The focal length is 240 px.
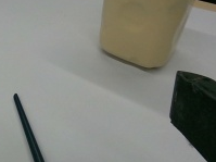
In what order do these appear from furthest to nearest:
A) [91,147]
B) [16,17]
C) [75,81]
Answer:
1. [16,17]
2. [75,81]
3. [91,147]

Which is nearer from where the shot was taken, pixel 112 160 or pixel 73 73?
pixel 112 160

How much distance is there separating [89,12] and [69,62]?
0.135m

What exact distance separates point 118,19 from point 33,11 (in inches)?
6.92

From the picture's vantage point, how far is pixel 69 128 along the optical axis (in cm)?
21.2

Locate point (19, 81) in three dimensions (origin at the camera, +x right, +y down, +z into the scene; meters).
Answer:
(-0.097, 0.000, 0.245)

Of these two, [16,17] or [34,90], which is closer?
[34,90]

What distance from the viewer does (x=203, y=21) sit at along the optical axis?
39.7cm

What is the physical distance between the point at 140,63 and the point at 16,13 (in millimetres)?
211

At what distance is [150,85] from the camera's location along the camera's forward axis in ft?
0.889

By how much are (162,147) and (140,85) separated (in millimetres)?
75

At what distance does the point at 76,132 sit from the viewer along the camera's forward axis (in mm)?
211

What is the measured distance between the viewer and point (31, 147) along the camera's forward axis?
188mm

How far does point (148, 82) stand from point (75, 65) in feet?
0.273

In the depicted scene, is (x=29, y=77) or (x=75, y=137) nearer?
(x=75, y=137)

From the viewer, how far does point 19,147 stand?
19.0cm

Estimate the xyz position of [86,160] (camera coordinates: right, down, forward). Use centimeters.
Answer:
(-1.8, 6.4, 19.3)

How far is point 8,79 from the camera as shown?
0.243m

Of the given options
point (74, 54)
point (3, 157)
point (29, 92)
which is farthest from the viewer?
point (74, 54)

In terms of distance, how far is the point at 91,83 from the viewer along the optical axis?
10.21 inches

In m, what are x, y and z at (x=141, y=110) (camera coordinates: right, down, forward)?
(0.031, 0.028, 0.242)

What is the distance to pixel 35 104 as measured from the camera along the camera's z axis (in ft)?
0.738

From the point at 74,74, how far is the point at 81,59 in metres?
0.030
